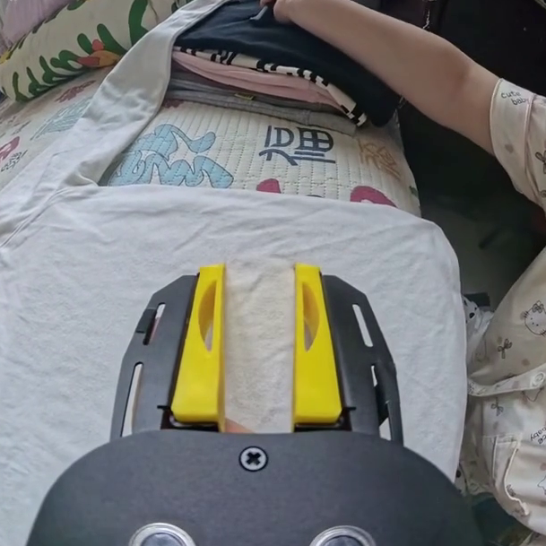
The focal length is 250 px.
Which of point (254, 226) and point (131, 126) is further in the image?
point (131, 126)

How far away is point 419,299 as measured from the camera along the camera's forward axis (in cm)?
24.1

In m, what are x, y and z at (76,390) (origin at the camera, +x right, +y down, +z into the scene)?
(-0.190, 0.118, 0.186)

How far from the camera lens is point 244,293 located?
240 millimetres

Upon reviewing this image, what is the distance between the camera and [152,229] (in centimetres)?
26.8

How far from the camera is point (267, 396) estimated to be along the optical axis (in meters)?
0.199

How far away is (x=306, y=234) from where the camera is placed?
27.0 cm

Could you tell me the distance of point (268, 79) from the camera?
0.356 m

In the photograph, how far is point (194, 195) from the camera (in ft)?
0.960

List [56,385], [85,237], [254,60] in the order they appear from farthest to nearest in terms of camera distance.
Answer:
[254,60], [85,237], [56,385]

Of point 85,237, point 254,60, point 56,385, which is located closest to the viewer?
point 56,385

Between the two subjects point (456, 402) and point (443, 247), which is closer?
point (456, 402)

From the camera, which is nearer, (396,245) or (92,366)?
(92,366)

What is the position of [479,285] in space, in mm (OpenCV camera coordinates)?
(1032, 74, 1022)

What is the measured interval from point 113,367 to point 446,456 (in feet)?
1.076

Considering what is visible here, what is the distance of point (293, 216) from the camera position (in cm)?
27.9

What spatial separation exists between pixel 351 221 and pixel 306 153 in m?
0.153

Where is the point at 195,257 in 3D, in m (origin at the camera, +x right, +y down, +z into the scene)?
(-0.080, -0.015, 0.254)

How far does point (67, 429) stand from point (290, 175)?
0.405m

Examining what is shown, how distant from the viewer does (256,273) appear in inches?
9.83

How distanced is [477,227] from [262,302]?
154.7cm

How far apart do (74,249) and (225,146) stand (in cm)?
26.9

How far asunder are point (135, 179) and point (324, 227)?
0.949 feet
